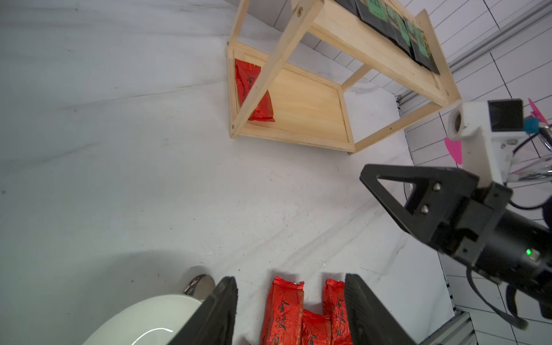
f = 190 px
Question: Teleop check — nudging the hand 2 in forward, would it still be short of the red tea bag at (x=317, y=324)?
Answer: Yes

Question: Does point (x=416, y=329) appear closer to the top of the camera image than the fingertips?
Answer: No.

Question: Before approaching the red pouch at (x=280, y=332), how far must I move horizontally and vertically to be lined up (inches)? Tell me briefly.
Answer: 0.2 in left and 8.0 in down should do it.

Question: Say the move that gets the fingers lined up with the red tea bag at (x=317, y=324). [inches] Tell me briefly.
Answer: Slide 1.9 in right and 9.0 in down.

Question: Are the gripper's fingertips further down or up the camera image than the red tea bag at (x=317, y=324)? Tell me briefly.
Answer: In the camera image, the gripper's fingertips appear further up.

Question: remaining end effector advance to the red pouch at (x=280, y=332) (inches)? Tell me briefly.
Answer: Approx. 3.0 in.

